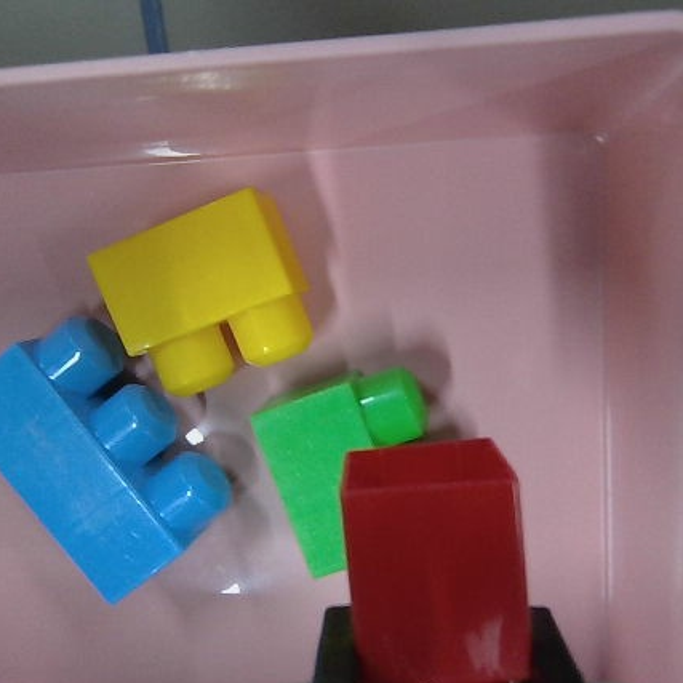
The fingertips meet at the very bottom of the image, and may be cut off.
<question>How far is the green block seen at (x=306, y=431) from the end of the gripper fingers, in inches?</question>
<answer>That's about 4.4 inches.</answer>
